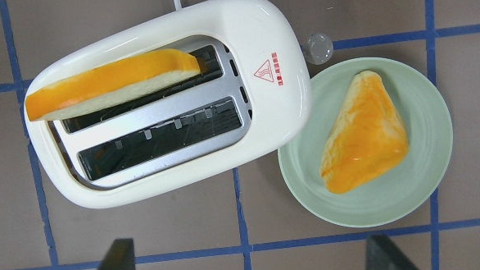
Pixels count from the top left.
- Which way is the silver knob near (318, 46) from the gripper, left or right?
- right
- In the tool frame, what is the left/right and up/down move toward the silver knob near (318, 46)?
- right by 6.6 cm, then up by 8.9 cm
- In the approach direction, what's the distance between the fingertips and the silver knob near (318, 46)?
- 15.2 cm
